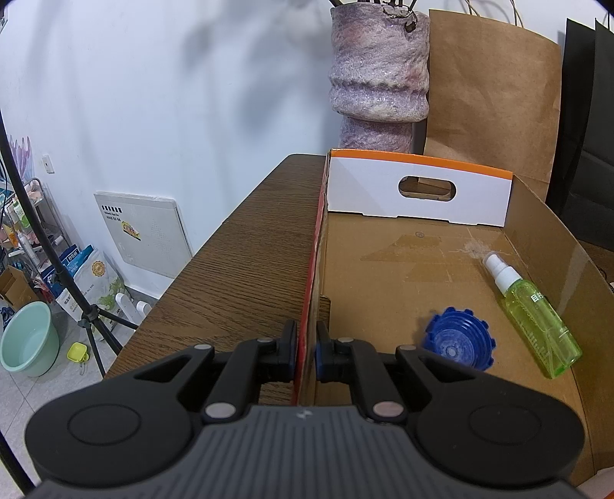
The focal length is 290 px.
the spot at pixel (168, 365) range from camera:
0.075 m
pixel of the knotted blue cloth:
knotted blue cloth not found
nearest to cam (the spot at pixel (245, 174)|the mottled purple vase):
the mottled purple vase
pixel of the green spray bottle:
(537, 314)
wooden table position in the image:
(237, 268)
